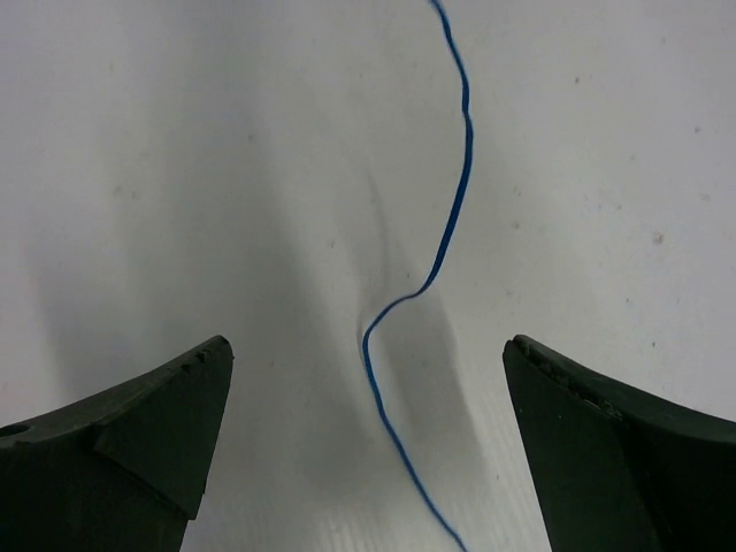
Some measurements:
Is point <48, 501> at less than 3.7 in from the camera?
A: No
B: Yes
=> B
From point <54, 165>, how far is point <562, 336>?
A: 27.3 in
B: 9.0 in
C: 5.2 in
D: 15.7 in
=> B
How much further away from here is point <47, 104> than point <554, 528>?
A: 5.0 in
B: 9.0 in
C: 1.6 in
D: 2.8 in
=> D
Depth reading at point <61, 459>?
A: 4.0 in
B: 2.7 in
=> B
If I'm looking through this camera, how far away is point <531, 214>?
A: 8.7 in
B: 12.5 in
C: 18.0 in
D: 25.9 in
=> A
